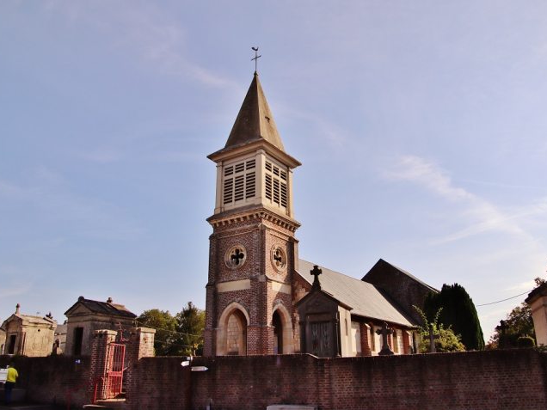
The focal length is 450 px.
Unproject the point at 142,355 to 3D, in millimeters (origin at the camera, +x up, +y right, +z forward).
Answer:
(-5542, -4821, 16730)

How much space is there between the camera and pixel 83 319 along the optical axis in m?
26.8

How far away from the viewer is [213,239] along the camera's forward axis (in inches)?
1047

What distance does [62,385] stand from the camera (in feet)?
62.2

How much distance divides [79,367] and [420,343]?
21238 millimetres

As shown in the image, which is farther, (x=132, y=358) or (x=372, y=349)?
(x=372, y=349)

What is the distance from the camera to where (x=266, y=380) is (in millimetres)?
14382

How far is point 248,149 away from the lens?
89.0ft

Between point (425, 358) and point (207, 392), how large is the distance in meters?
7.25

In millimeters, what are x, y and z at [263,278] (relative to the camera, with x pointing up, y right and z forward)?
(-3873, -516, 23858)

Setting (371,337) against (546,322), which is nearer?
(546,322)

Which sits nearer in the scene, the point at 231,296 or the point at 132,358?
the point at 132,358

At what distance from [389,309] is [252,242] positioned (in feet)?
46.9

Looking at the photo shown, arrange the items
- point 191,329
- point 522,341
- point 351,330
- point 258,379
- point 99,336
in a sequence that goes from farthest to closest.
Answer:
point 191,329, point 522,341, point 351,330, point 99,336, point 258,379

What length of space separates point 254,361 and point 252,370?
27 centimetres

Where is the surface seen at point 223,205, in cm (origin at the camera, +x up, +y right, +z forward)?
(-5, -303, 2732)

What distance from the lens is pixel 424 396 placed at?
41.2 feet

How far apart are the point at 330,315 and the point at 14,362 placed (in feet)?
49.1

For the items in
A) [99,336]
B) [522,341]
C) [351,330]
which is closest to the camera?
[99,336]

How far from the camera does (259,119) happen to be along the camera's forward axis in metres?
28.5

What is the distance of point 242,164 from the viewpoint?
1081 inches

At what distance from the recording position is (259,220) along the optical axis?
25164 millimetres

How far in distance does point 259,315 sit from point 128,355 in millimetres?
7867
